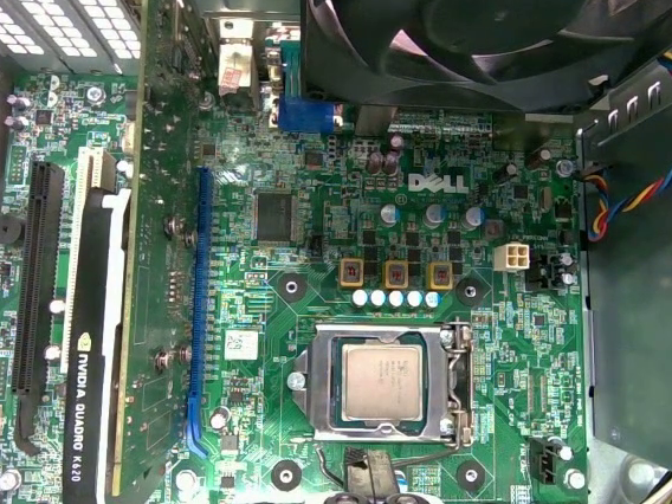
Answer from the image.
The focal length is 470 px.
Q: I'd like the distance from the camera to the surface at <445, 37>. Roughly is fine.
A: 12cm
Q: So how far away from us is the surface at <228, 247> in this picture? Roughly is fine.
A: 19cm
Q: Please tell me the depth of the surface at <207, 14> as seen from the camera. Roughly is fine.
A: 16cm
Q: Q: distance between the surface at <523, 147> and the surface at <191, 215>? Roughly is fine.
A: 14cm
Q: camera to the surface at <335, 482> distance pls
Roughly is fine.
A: 18cm
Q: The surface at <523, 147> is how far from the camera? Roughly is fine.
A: 21cm
